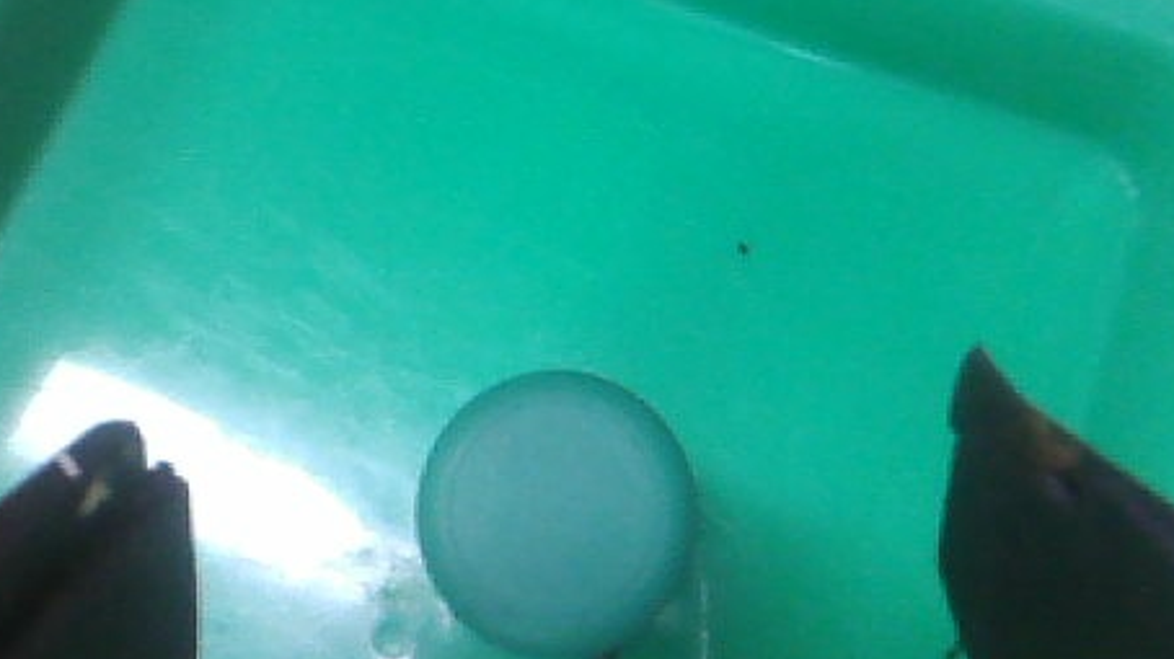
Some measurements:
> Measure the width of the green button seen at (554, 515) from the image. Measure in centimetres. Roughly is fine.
4 centimeters
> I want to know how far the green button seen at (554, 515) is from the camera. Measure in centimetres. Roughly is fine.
17 centimeters
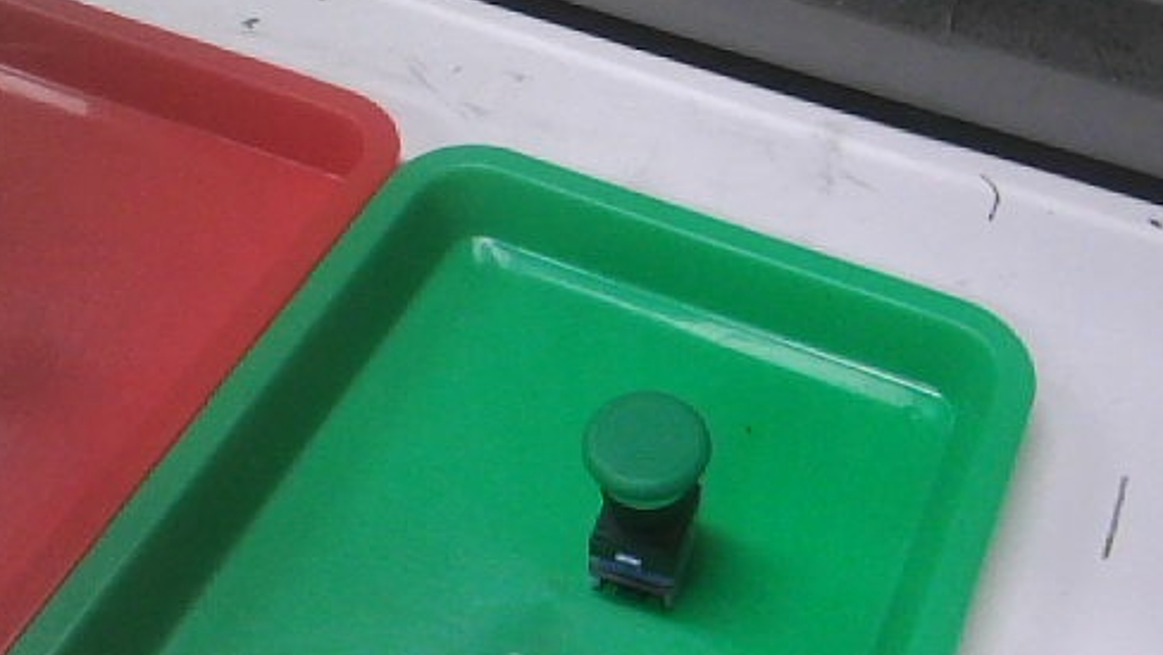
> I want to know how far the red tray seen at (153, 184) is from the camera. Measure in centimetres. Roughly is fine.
49 centimeters
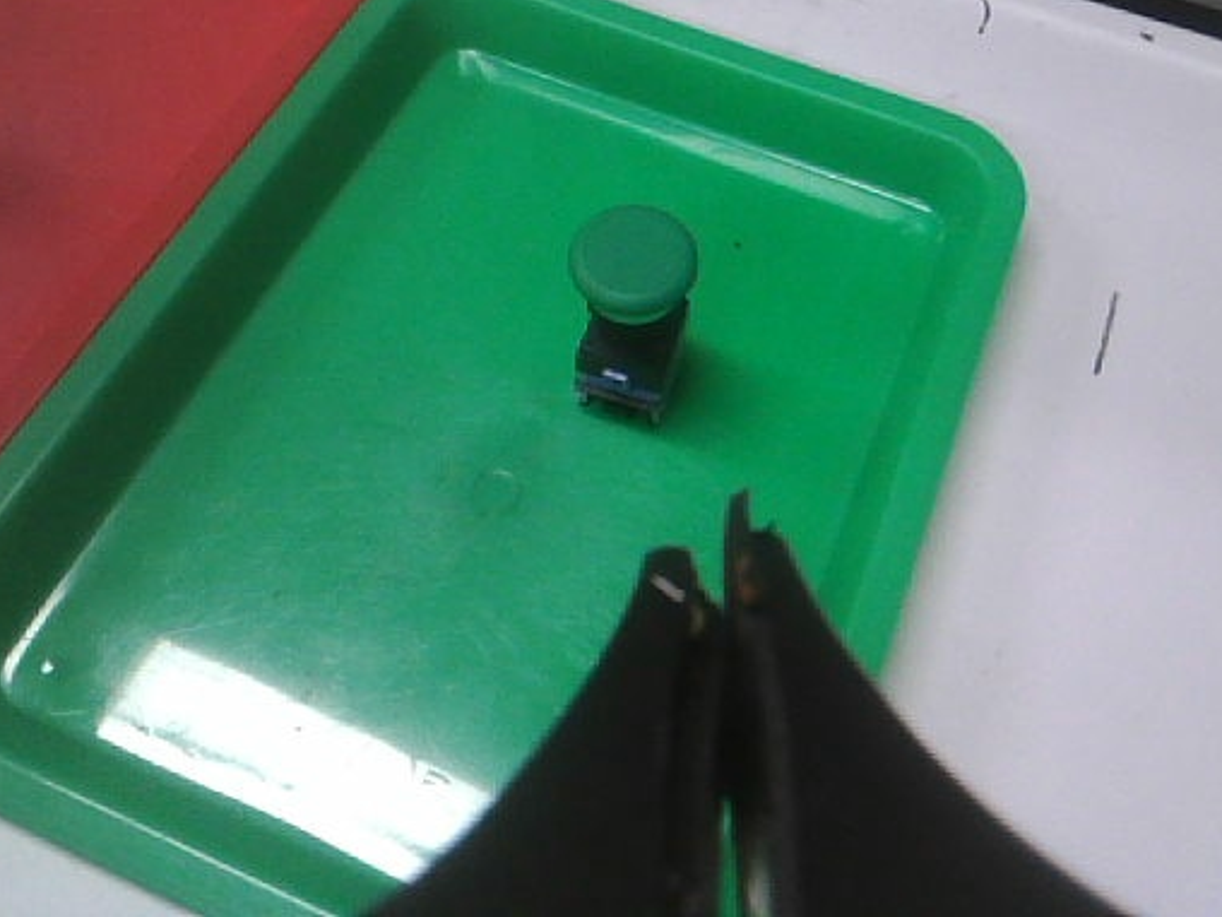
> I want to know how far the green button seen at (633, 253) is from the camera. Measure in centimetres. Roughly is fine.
34 centimeters
